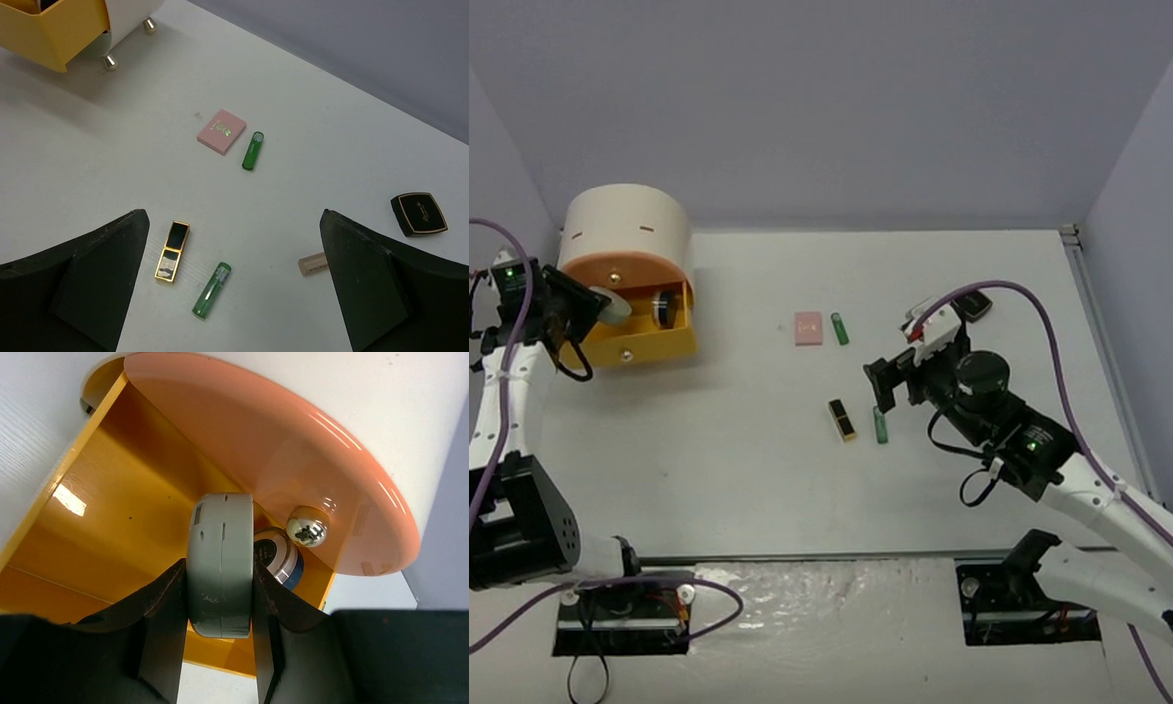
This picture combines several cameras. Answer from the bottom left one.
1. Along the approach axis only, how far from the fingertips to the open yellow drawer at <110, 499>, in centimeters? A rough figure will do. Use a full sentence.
Moving straight along its axis, the tool tip reaches the level of the open yellow drawer at <110, 499> after 6cm.
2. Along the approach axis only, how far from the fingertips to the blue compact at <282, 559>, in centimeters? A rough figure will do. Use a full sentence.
Moving straight along its axis, the tool tip reaches the level of the blue compact at <282, 559> after 4cm.
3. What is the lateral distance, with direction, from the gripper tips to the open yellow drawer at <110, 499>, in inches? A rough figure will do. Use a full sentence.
The lateral move that lines the hand up with the open yellow drawer at <110, 499> is 3in left.
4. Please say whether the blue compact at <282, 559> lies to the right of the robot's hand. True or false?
True.
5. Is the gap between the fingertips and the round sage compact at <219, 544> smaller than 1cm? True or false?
False.
